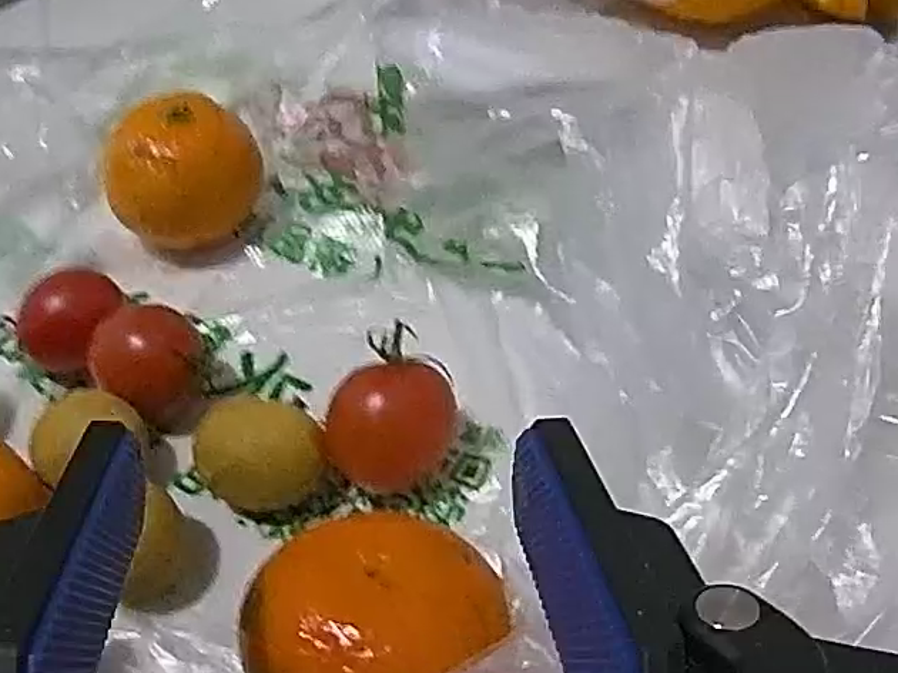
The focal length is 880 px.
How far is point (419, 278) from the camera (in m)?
0.230
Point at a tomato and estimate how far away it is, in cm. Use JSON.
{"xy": [66, 307], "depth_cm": 20.7}
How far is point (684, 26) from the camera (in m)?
0.306
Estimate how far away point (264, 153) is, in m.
0.266
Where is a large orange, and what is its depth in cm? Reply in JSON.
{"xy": [375, 603], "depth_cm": 12.3}
